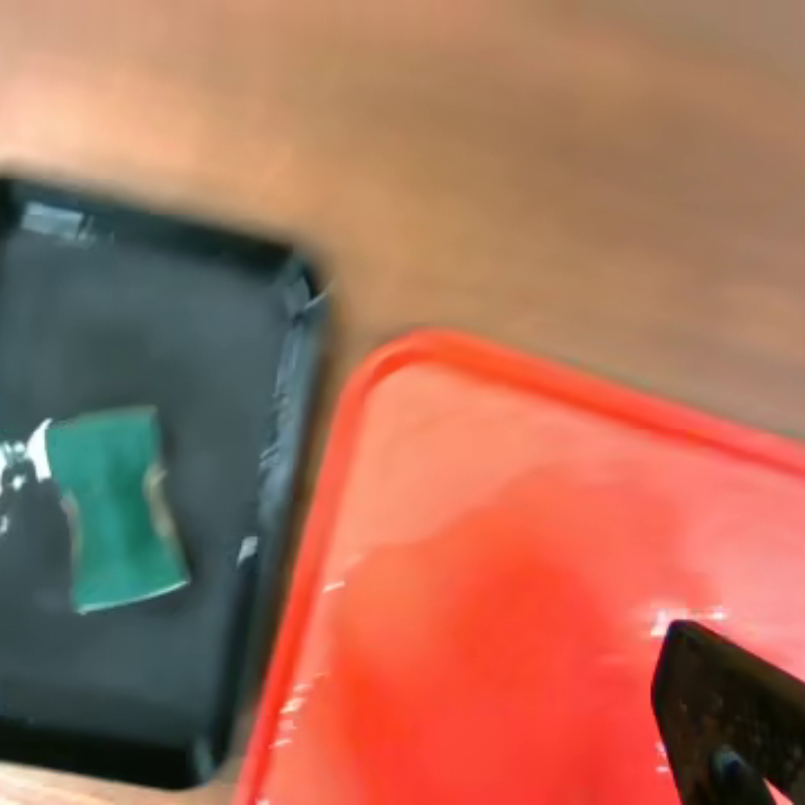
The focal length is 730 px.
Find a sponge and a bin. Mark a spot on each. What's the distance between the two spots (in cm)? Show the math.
Sponge: pixel (121, 504), depth ≈ 35.6 cm
Bin: pixel (182, 336), depth ≈ 38.8 cm
Gap across the image ≈ 8.9 cm
Depth gap = 38.8 − 35.6 = 3.2 cm
Total distance = √(gap across the image² + depth gap²) = √(8.9² + 3.2²) = 9.5 cm
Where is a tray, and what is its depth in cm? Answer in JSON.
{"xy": [629, 604], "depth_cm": 40.5}
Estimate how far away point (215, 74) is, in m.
0.41
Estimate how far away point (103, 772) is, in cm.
33.3
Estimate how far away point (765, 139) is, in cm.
46.0
